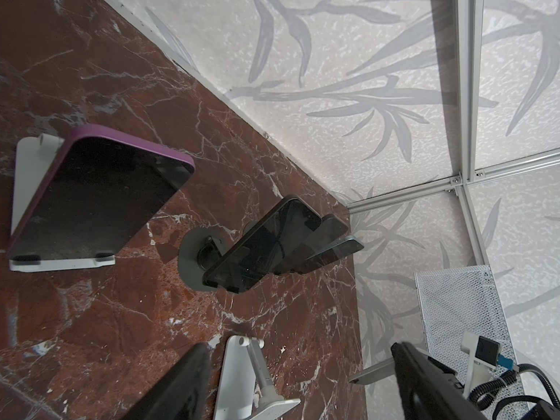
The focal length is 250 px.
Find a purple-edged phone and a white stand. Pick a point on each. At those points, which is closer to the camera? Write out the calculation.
Purple-edged phone: at (113, 176), depth: about 15.5 cm
White stand: at (244, 367), depth: about 36.3 cm
Compare the depths: 15.5 < 36.3
Closer to the camera: purple-edged phone
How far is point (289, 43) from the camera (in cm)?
39.5
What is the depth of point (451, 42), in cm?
40.3
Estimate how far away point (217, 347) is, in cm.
33.7
